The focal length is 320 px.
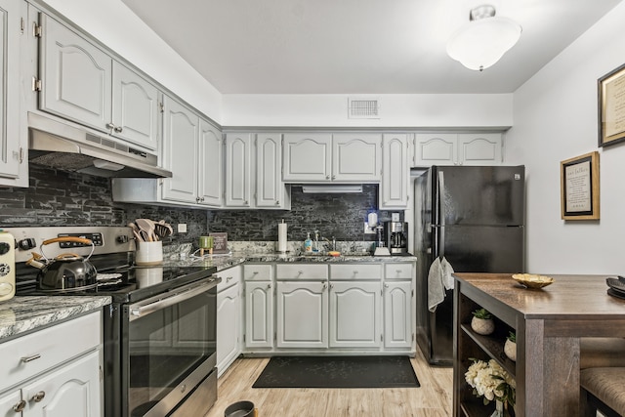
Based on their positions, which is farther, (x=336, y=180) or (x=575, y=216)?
(x=336, y=180)

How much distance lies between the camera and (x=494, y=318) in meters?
1.51

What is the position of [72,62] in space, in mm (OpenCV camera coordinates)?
(-1134, -688, 1525)

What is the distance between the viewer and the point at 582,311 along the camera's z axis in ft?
3.34

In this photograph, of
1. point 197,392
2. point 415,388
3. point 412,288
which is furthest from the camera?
point 412,288

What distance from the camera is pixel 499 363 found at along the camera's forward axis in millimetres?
1239

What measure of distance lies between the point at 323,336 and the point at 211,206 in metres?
1.59

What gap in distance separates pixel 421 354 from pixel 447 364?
0.29 metres

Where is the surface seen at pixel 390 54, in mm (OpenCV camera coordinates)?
(573, -1138, 2379)

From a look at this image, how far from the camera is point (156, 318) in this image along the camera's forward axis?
1.60m

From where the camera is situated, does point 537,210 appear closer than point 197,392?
No

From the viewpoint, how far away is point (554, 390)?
3.28ft

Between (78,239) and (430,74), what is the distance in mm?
2761

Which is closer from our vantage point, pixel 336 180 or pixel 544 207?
pixel 544 207

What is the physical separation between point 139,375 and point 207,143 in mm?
2019

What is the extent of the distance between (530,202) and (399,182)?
1118 millimetres

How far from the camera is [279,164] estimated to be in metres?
3.28

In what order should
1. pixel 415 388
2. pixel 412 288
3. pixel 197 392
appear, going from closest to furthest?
pixel 197 392 < pixel 415 388 < pixel 412 288

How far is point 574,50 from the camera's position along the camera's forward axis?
87.3 inches

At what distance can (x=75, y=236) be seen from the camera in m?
1.83

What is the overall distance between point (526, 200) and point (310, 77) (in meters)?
2.18

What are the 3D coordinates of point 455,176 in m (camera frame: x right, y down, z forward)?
(1.23, -0.28, 2.78)

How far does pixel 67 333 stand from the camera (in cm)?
116
